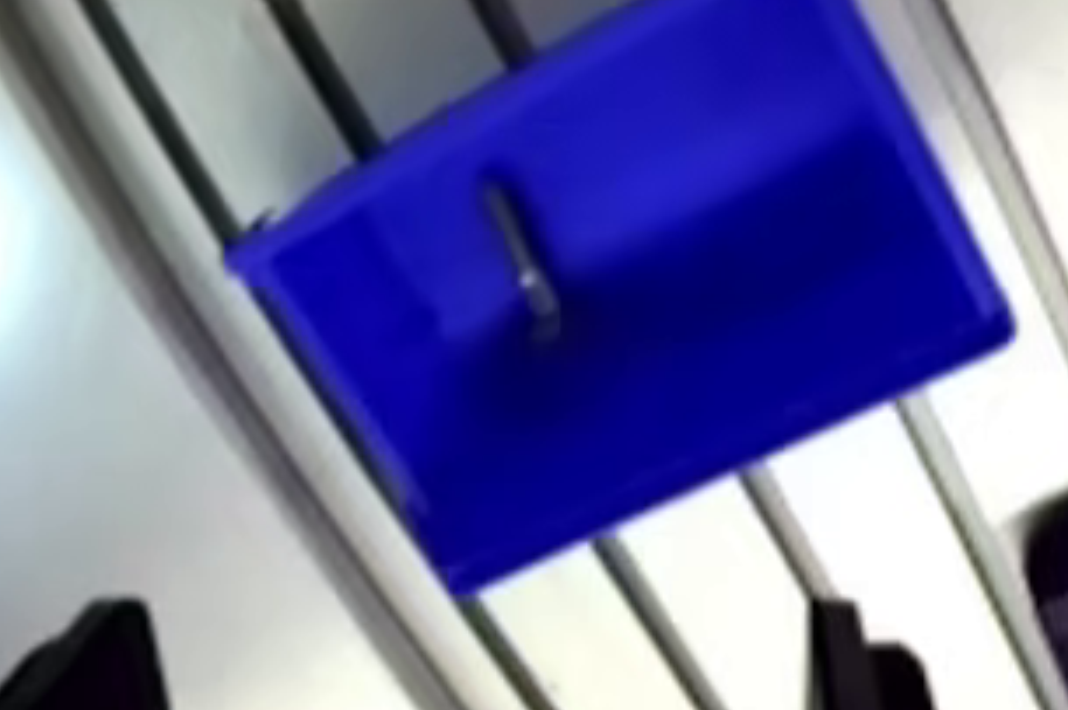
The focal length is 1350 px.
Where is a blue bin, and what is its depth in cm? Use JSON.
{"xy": [684, 183], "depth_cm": 34.6}
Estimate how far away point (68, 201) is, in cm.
34.6
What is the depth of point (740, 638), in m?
0.415
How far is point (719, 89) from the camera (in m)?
0.334
